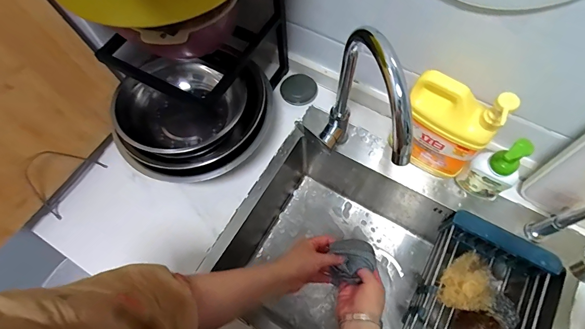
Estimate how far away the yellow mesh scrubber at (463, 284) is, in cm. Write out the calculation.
Edge pixels: (439, 283), (498, 283)
Actual size ≈ 11.2 cm
Size in the image = 498 - 439 = 59 px
Focal length ≈ 340 px
Distance from the camera = focal length · actual size / size in the image = 340 · 11.2 / 59 = 64.5 cm
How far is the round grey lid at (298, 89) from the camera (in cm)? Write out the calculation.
Edge pixels: (279, 89), (317, 89)
Actual size ≈ 8.6 cm
Size in the image = 317 - 279 = 38 px
Distance from the camera = focal length · actual size / size in the image = 340 · 8.6 / 38 = 76.9 cm
